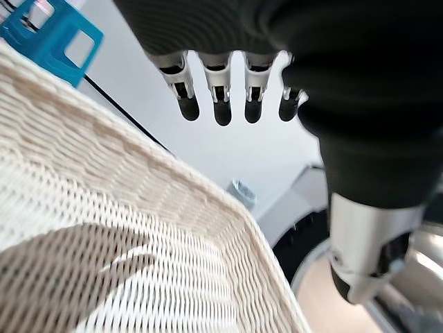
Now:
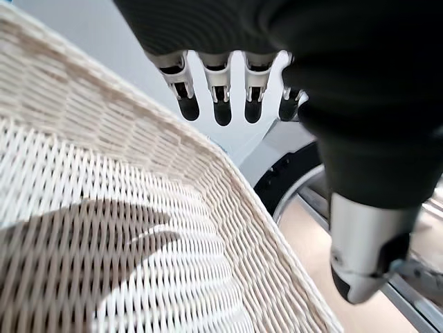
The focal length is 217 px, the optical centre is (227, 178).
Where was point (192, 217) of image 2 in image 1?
[196, 255]
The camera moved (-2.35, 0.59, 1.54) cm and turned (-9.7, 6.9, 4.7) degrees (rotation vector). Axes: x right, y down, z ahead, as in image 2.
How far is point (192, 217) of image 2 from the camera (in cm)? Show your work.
Same point in image 1: (196, 255)
Lens distortion: small
Without the rotation = (196, 255) rotated by (9.7, -6.9, -4.7) degrees = (176, 220)
Parallax in x = 176 − 192 = -16 px
Pixels from centre = 176 − 227 = -51 px
Depth = (focal length × move right − pixels from centre × move ahead) ÷ parallax = (217 × (-2.35) − (-51) × 1.54) ÷ (-16) = (-509.95 − (-78.54)) ÷ (-16) = -431.41 ÷ (-16) = 27.0 cm
